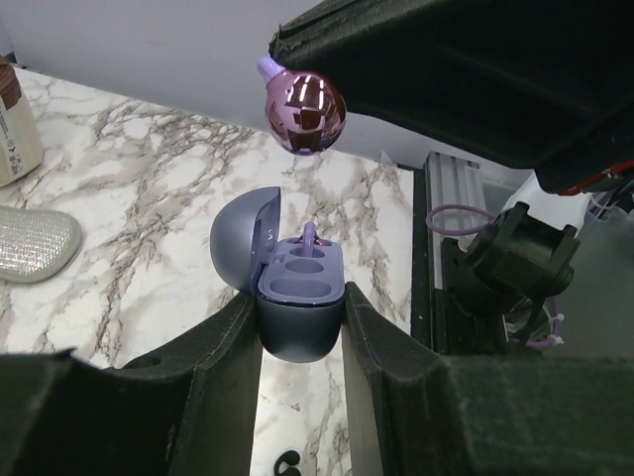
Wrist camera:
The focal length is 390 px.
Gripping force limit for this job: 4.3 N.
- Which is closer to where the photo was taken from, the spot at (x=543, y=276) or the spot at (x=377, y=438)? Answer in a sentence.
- The spot at (x=377, y=438) is the nearer one.
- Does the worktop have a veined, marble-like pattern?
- Yes, the worktop has a veined, marble-like pattern.
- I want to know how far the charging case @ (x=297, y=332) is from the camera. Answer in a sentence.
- It's 0.113 m away.
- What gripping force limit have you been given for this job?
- The gripping force limit is 4.3 N.
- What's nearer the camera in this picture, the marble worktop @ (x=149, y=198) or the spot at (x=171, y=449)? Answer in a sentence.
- That would be the spot at (x=171, y=449).
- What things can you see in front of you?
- Open bluish-purple case, shiny purplish rounded object, dark gripper fingers, pale oval object, cream container with brown top, marble-patterned worktop, black parts and purple cable
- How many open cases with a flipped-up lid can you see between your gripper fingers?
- There is one open case between the fingers.
